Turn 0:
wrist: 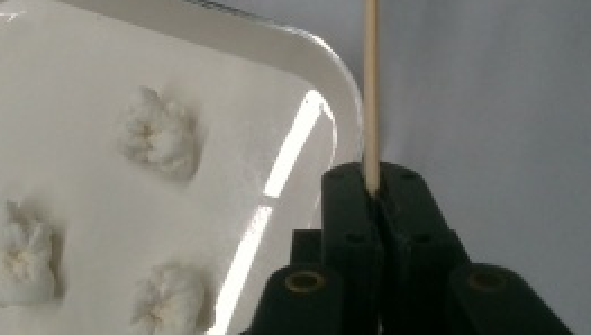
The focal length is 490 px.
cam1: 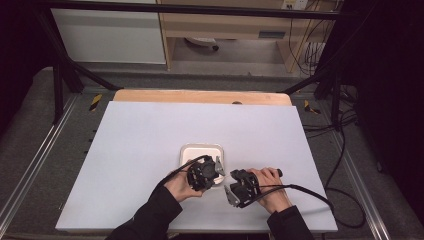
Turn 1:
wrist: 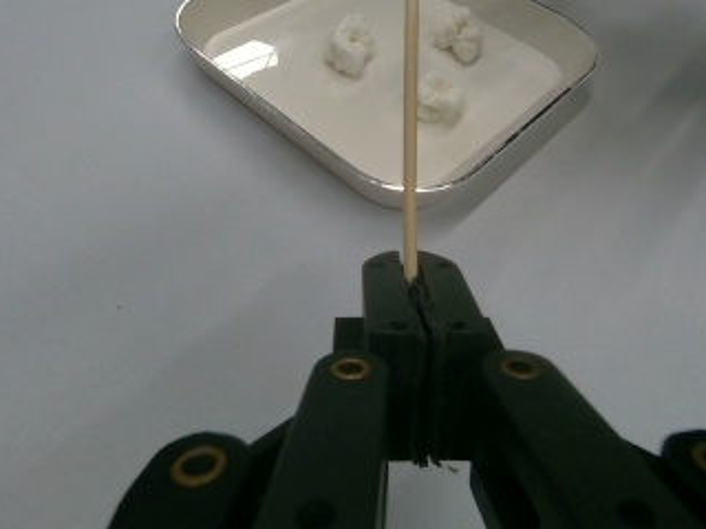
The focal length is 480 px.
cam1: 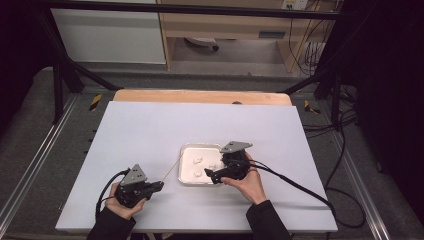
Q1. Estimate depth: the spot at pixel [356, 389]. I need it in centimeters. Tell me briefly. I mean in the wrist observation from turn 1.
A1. About 6.7 centimetres from the camera.

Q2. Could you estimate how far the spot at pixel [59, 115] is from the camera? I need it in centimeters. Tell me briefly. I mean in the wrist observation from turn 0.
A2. 16.4 centimetres from the camera.

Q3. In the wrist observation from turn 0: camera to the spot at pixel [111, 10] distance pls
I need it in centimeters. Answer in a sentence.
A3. I'd estimate 16.2 centimetres.

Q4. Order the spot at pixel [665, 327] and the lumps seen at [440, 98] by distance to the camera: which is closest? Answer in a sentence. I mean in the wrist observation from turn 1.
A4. That would be the spot at pixel [665, 327].

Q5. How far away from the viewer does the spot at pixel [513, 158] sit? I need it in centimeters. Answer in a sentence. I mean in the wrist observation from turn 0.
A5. Its depth is about 13.9 centimetres.

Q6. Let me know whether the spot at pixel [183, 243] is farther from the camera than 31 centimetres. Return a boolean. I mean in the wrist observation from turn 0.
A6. false

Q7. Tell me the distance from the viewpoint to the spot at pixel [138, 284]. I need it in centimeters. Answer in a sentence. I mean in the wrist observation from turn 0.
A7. It's roughly 13.9 centimetres from the lens.

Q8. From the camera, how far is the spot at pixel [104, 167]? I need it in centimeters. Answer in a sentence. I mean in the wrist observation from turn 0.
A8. The spot at pixel [104, 167] sits about 15.9 centimetres away.

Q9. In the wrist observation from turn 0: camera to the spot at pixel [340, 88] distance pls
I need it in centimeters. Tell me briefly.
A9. 13.8 centimetres.

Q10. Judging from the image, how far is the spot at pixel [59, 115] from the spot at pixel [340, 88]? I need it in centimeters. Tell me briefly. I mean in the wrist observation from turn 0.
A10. Straight line: 9.4 centimetres.

